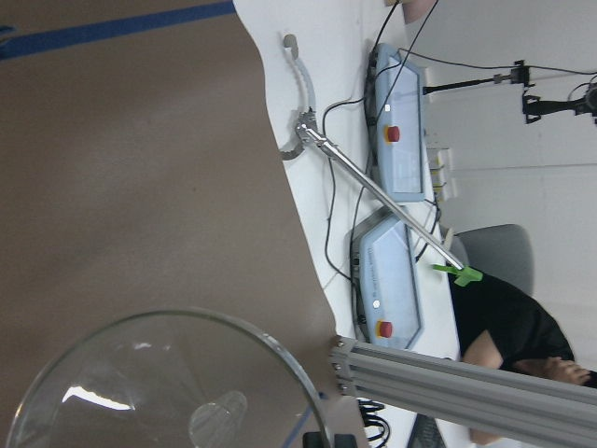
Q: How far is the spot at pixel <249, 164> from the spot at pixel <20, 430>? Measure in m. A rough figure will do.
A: about 0.25 m
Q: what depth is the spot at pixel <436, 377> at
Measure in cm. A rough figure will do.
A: about 42 cm
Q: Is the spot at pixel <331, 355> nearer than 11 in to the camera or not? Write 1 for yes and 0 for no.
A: 0
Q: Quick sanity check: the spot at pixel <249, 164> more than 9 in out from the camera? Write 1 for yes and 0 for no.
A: 1
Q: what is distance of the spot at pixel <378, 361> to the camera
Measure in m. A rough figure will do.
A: about 0.46 m
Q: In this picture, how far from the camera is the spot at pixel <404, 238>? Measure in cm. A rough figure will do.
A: about 82 cm
